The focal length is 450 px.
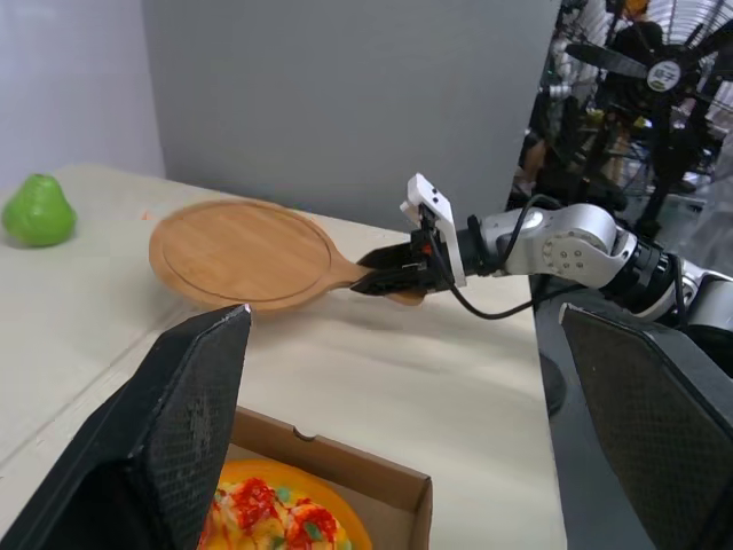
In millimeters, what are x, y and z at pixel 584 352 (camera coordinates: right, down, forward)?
(45, 16, 93)

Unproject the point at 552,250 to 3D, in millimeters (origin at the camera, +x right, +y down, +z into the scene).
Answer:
(161, -22, 391)

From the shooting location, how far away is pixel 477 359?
0.475 metres

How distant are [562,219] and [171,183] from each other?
2.172ft

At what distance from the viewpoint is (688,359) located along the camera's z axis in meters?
0.069

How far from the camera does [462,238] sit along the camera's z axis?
0.425 meters

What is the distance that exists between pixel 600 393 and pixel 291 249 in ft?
1.414

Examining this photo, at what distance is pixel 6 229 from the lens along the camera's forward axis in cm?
58.1

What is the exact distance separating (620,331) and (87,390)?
42.7 centimetres

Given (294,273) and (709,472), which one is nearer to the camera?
(709,472)

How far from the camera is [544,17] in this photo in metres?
0.617

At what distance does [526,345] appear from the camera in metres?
0.503

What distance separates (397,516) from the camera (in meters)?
0.316

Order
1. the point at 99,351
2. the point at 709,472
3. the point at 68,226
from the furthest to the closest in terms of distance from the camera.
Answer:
the point at 68,226
the point at 99,351
the point at 709,472

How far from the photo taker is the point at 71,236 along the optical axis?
0.594 metres

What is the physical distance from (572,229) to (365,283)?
19.4 cm

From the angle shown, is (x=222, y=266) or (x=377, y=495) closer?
(x=377, y=495)

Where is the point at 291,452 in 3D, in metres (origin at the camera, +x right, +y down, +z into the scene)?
(-0.056, 0.129, 0.329)

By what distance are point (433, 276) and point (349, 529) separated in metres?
0.222

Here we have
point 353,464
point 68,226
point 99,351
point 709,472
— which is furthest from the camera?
point 68,226

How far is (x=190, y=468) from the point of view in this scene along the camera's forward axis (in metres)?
0.068

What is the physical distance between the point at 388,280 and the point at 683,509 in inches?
14.90

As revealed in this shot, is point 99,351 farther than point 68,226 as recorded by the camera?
No
